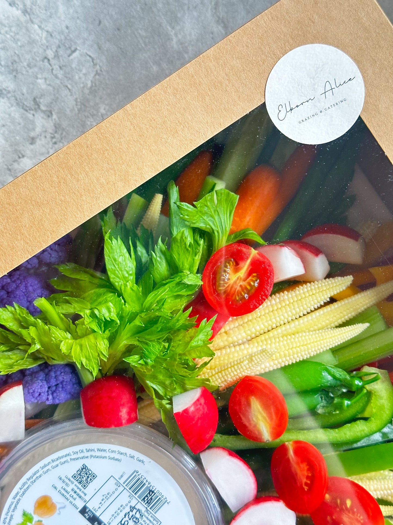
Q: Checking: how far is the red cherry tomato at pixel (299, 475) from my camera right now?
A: 28.7 centimeters
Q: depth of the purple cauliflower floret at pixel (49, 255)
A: 29.4 centimeters
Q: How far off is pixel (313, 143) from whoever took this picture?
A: 30.1 centimeters
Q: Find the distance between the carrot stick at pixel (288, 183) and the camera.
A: 30.1 centimeters
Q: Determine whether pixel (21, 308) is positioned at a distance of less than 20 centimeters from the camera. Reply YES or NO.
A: NO
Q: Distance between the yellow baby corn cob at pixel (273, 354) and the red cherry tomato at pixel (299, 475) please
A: 5.4 centimeters
